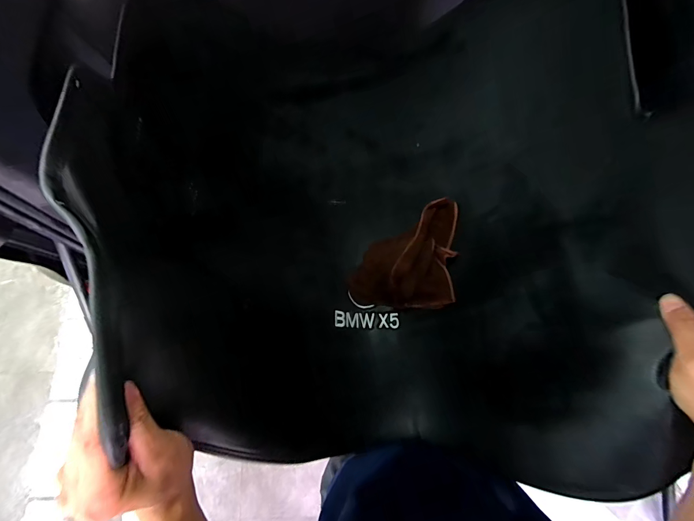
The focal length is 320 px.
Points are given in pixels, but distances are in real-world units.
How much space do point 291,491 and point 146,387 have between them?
4.399ft

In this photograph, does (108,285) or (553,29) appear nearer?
(108,285)

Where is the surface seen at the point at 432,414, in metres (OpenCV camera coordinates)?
(0.161, 0.288, 0.601)

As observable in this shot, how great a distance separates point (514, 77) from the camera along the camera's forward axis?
1.984 ft

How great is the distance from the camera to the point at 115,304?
220mm

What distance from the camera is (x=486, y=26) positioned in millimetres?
708

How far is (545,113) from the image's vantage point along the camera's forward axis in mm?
525

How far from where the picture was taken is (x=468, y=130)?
0.68 metres

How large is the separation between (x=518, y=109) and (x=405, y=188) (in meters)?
0.26

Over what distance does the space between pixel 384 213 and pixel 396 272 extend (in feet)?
0.49

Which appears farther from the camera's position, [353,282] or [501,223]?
[353,282]

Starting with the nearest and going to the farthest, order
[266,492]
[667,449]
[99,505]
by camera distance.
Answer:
[99,505], [667,449], [266,492]

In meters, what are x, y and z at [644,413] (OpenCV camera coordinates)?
(0.269, 0.138, 0.290)

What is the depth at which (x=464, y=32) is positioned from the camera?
770 millimetres

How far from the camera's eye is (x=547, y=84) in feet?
1.77

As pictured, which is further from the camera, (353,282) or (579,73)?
(353,282)

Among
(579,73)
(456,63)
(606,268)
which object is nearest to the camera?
(606,268)

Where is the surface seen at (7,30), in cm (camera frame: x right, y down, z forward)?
(-56.2, -38.0, 53.1)

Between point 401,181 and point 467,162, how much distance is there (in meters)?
0.15

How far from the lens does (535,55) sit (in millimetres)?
573

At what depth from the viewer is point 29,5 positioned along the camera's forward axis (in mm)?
578

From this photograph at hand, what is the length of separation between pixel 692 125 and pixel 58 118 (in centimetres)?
49.6

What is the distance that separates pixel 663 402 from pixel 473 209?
41.1cm
